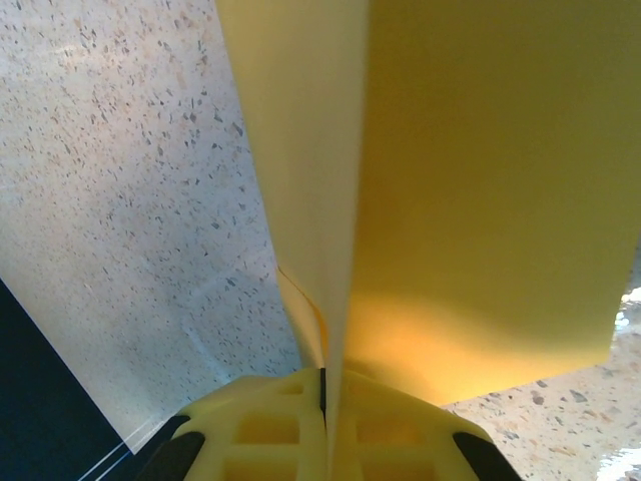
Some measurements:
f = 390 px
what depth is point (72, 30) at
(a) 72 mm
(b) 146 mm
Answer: (b)
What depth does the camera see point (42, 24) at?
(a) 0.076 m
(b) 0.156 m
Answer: (b)
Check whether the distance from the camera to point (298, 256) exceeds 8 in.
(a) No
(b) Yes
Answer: (a)
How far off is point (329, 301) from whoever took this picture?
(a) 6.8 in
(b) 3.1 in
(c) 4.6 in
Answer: (c)
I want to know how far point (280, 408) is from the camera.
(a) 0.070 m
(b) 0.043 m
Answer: (a)
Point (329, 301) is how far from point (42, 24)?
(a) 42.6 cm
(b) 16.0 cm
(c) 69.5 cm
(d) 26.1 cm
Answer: (b)
